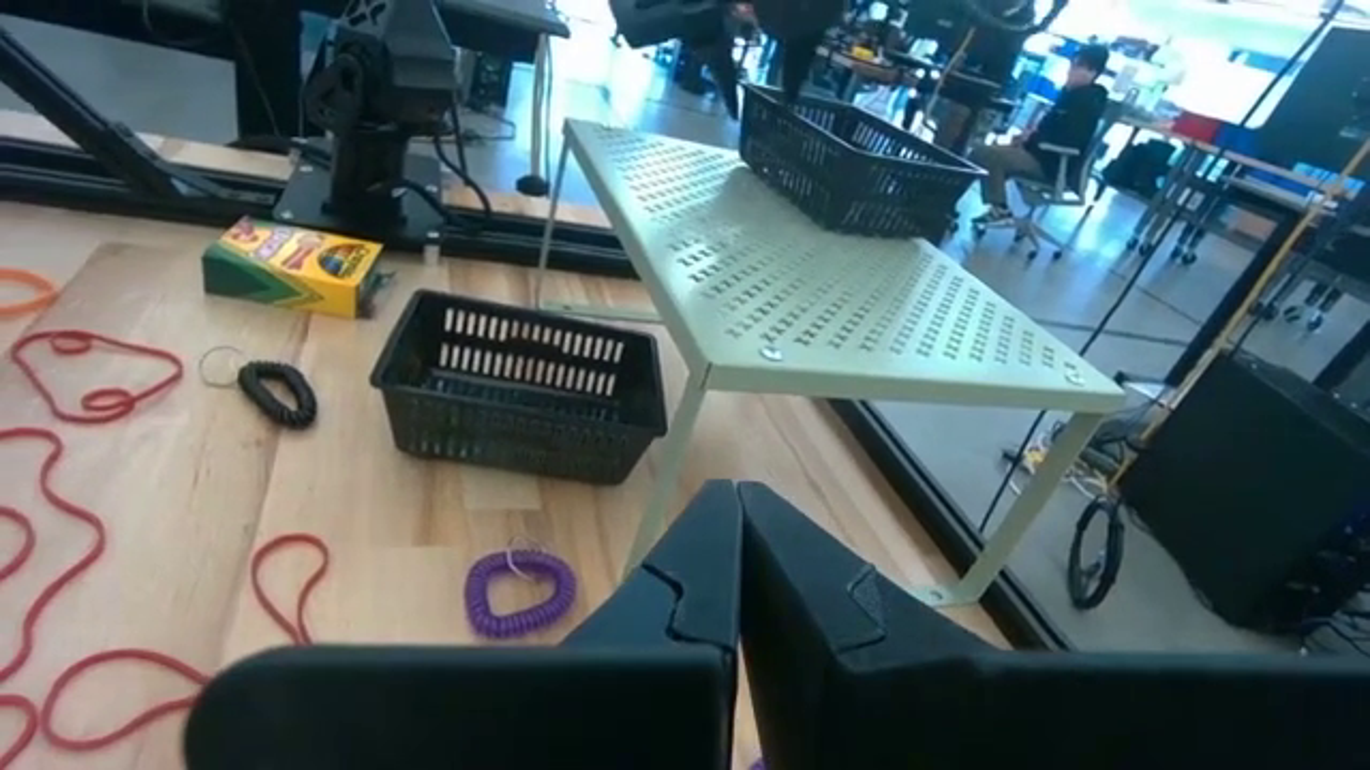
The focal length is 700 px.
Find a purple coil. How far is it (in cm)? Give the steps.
Pixel: (501, 627)
Opposite edges: (465, 594), (574, 594)
Span in the image = 574 − 465 = 109 px
Real span ≈ 5.0 cm
Depth = focal length × real span ÷ span in the image = 700 × 5.0 ÷ 109 = 32.1 cm
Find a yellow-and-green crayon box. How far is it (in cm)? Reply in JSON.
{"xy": [283, 266], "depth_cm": 46.4}
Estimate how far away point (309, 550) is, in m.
0.317
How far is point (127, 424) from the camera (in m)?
0.348
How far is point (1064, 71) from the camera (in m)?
3.953
